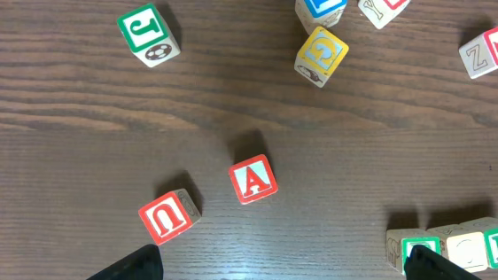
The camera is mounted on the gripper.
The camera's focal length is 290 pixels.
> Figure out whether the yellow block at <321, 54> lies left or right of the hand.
right
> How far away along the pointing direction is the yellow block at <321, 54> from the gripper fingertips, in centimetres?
16 cm
